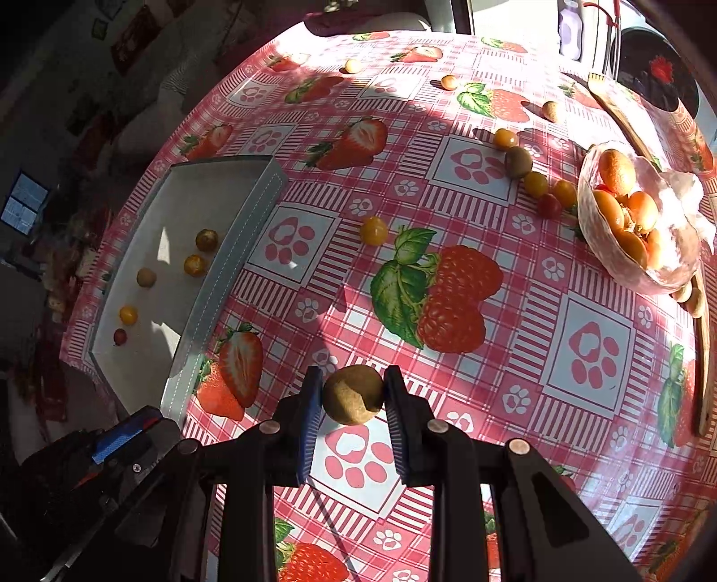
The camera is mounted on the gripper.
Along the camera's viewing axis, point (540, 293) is 15.5 cm out.
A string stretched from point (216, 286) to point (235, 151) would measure 22.2 cm.
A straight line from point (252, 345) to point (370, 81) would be 35.7 cm long.
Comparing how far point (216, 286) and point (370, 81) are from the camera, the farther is point (370, 81).
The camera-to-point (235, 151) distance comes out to 30.9 cm.
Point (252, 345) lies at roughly 20.9 cm from the camera.
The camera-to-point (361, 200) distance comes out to 21.8 cm.
